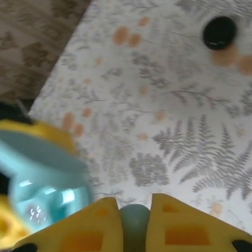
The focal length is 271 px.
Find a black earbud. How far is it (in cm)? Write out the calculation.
Position in the image: (220, 32)
Edges: (206, 46), (232, 20)
Size in pixels = √((232 − 206)² + (46 − 20)²) = 37 px
Actual size ≈ 4.8 cm
Distance from the camera = focal length × actual size / size in pixels = 271 × 4.8 / 37 = 35.2 cm
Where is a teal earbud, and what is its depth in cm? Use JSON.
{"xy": [136, 222], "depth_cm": 7.9}
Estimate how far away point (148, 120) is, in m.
0.434
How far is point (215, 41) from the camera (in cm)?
37.5
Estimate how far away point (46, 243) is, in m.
0.063
